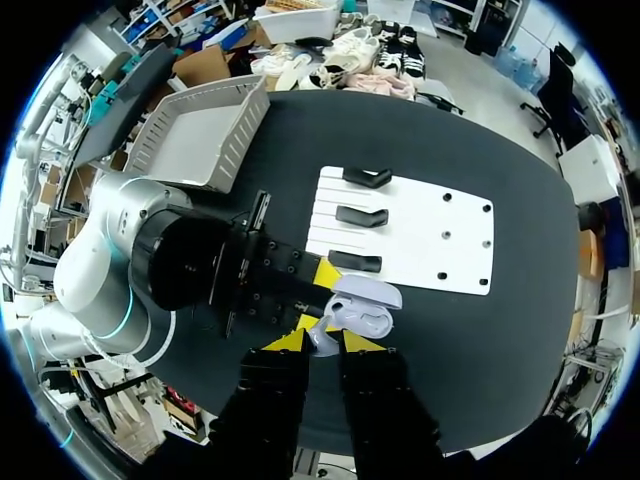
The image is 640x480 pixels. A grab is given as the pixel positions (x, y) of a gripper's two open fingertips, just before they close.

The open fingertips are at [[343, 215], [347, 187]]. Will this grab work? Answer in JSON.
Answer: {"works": false, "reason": "finger_hits_object"}

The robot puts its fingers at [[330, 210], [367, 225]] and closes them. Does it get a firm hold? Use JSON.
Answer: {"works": false, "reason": "finger_hits_object"}

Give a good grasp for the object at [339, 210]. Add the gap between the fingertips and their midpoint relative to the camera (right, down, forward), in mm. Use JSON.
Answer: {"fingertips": [[359, 234], [362, 205]], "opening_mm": 43, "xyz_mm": [50, -43, 288]}

